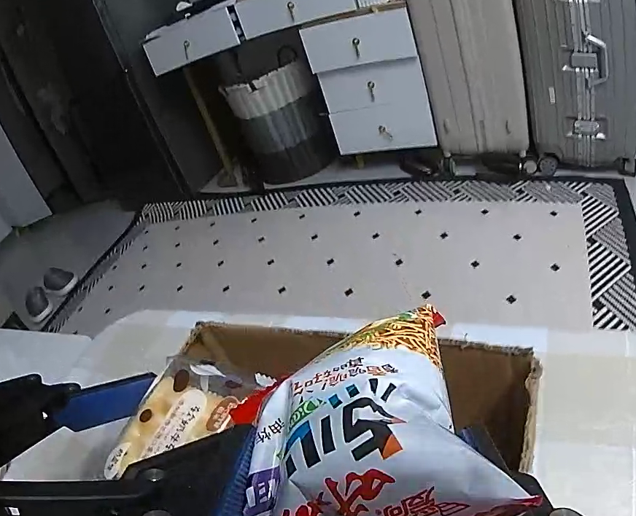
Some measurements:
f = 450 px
depth at the spot at pixel 122,201 = 2.33m
depth at the spot at pixel 141,214 = 2.23m
depth at the spot at pixel 168,133 = 1.88m
depth at the spot at pixel 179,133 = 1.93m
depth at the spot at pixel 403,141 = 1.66m
